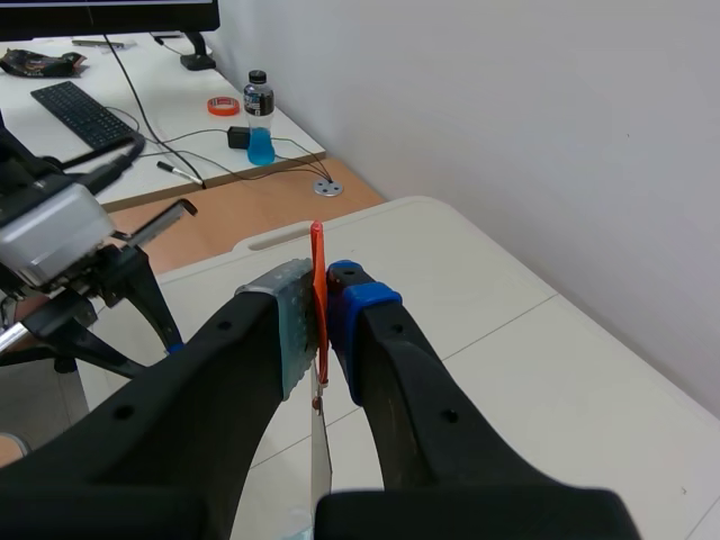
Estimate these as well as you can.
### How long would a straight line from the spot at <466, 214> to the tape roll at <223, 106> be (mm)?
839

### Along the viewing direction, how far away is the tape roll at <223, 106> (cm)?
129

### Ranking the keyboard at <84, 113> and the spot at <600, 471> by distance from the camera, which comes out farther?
keyboard at <84, 113>

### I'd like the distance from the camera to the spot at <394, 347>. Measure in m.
0.08

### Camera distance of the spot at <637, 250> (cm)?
61

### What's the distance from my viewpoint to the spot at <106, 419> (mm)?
63

